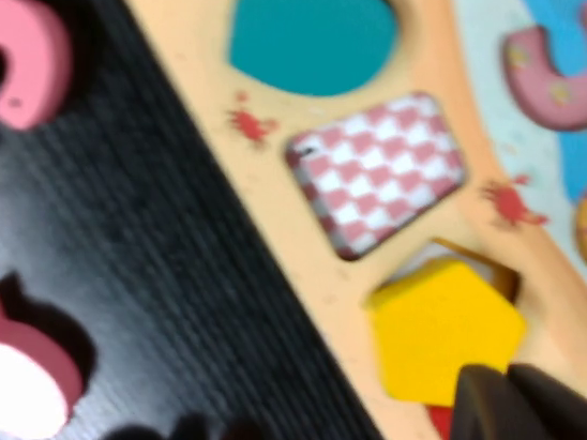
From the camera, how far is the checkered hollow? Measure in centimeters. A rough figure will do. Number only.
15
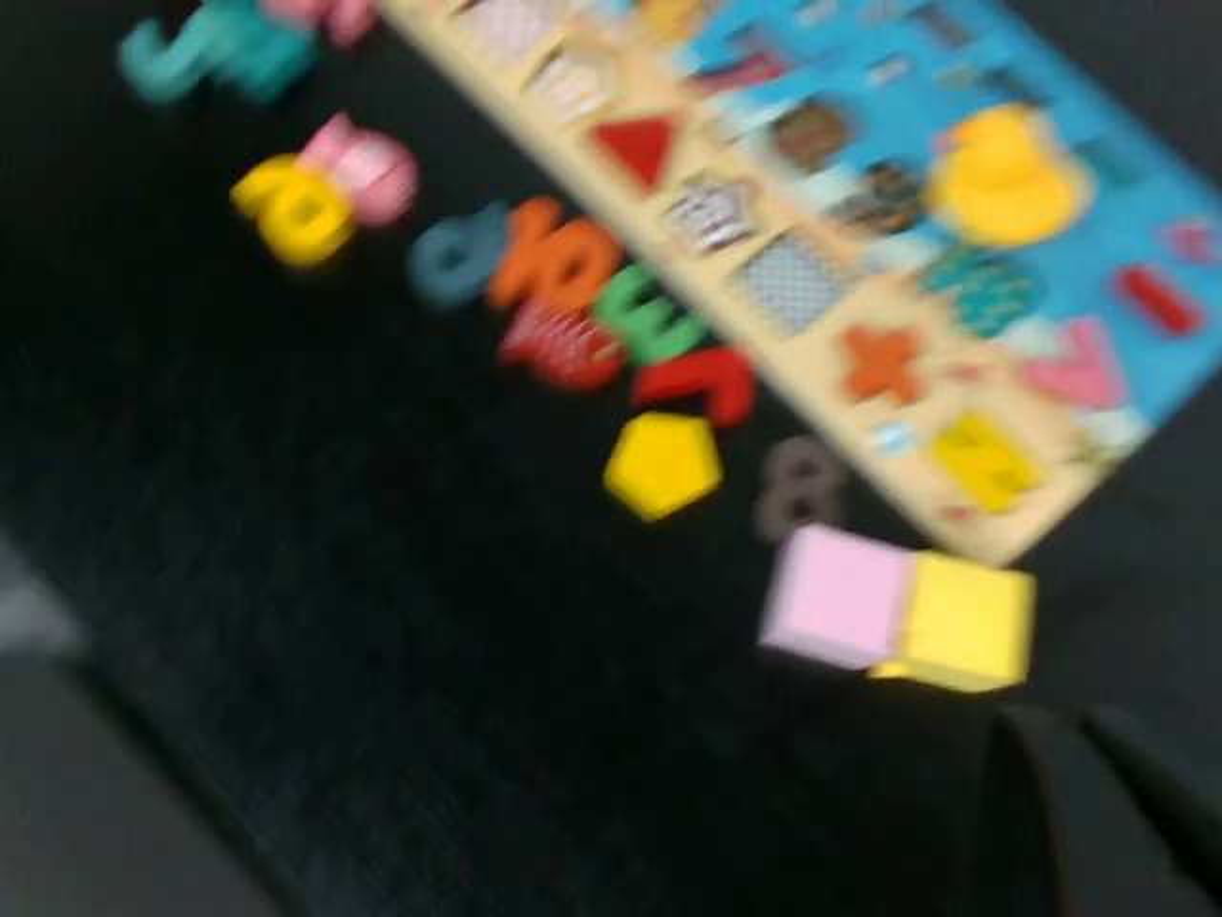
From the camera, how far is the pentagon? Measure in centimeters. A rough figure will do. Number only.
40
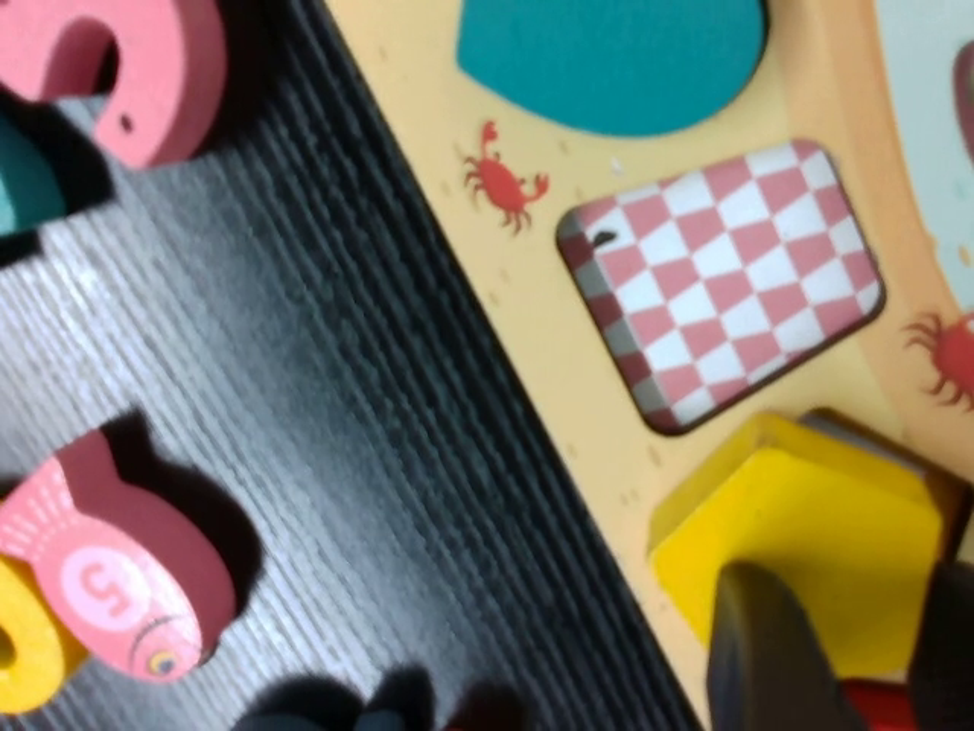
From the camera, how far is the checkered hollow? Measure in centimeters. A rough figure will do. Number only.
12
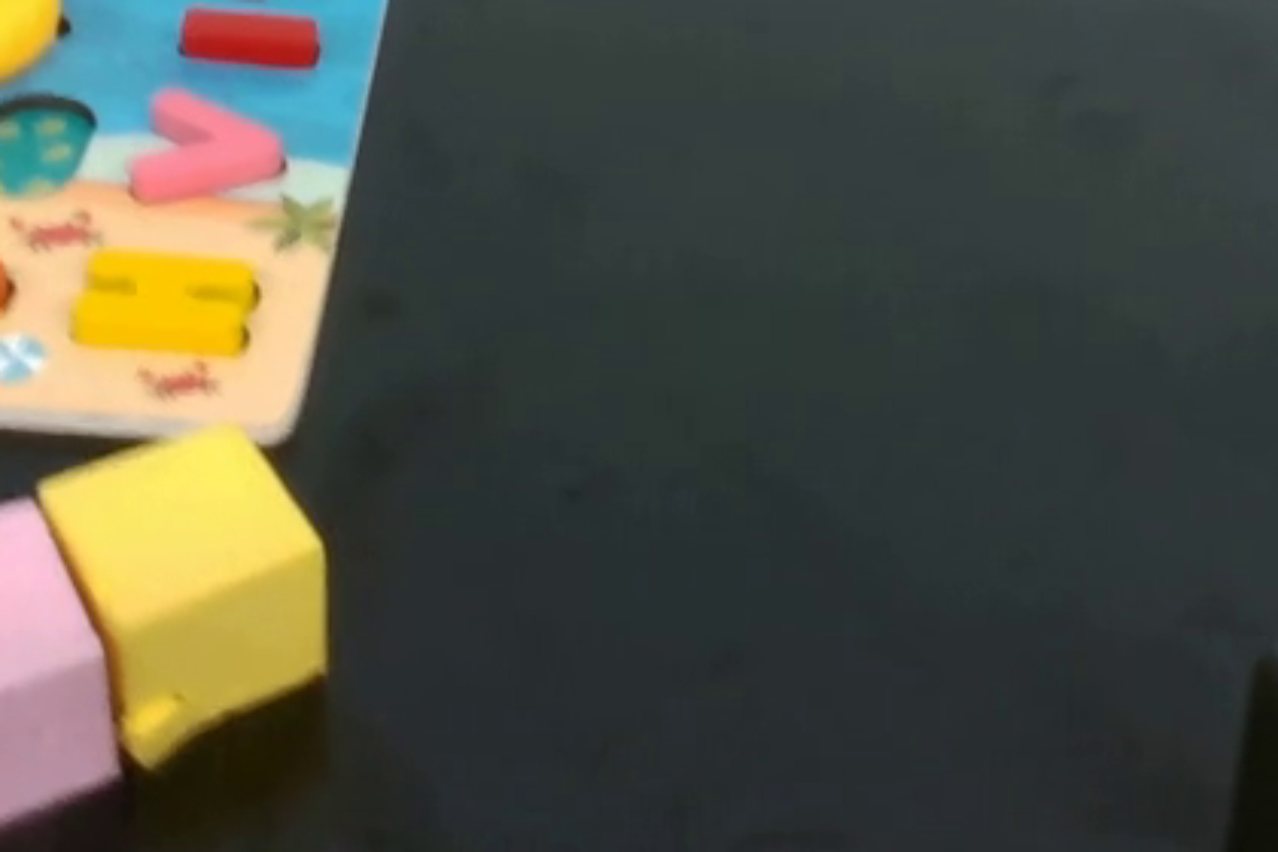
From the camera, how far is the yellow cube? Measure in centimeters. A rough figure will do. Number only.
28
